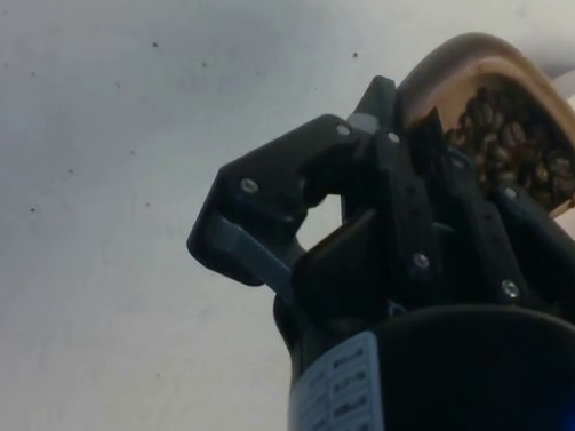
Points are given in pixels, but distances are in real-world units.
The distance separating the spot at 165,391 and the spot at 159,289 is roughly 10 cm.
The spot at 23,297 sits 46 cm from the camera.
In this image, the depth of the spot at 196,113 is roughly 41 cm.
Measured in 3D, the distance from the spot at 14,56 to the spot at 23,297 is 17 cm.
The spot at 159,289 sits 48 cm from the camera.
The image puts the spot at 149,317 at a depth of 49 cm.
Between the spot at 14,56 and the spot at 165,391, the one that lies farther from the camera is the spot at 165,391.
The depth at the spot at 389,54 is 41 cm.
